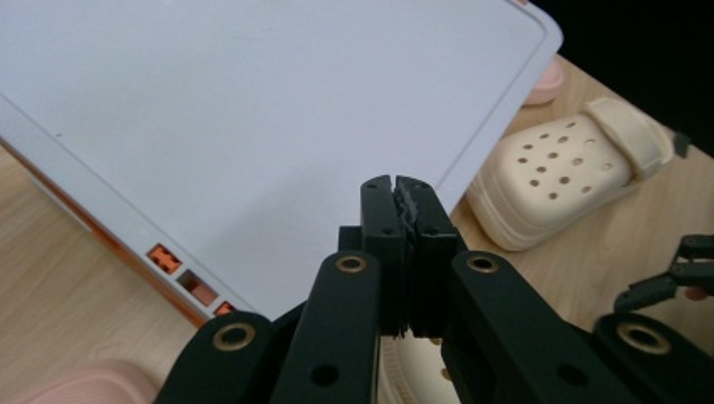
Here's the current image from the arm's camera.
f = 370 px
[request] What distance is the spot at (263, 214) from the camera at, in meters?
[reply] 0.124 m
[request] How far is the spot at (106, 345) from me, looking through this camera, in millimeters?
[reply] 236 mm
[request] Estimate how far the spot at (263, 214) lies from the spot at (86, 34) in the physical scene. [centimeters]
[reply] 10.0 cm
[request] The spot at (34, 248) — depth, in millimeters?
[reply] 252 mm
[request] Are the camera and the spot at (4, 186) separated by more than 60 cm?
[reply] no
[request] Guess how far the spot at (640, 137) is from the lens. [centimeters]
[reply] 30.2 cm
